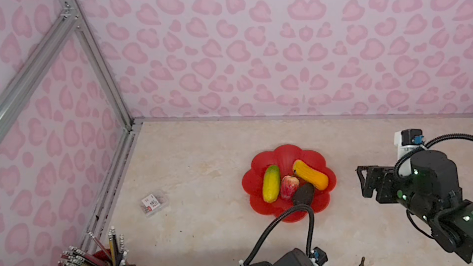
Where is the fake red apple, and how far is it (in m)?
(288, 184), 1.016 m
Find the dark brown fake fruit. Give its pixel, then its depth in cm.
(303, 195), 99.2 cm
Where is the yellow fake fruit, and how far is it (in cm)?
(320, 180), 102.1 cm
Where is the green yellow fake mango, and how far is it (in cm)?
(270, 180), 101.8 cm
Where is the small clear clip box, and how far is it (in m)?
(150, 204), 0.995 m
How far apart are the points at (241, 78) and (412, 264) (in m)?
0.72
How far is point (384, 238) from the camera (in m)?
0.96
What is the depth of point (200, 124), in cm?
123.1
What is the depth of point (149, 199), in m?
1.01
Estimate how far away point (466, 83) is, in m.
1.17
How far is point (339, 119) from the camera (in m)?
1.23
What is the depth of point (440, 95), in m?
1.21
